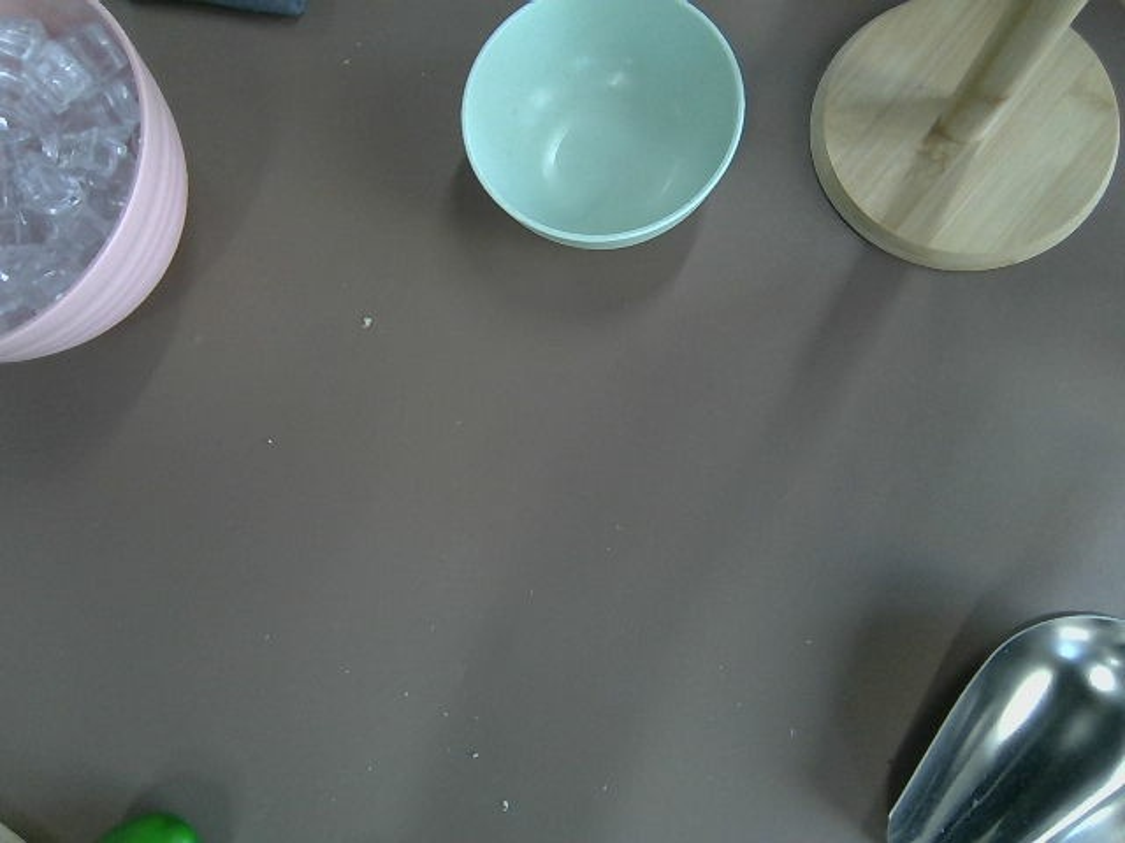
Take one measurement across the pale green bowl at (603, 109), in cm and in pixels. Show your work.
True size ≈ 13.3 cm
Edges: (463, 124), (742, 124)
Size in the image = 742 − 463 = 279 px
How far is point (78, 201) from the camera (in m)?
0.401
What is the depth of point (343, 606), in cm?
41.8
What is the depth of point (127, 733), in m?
0.420
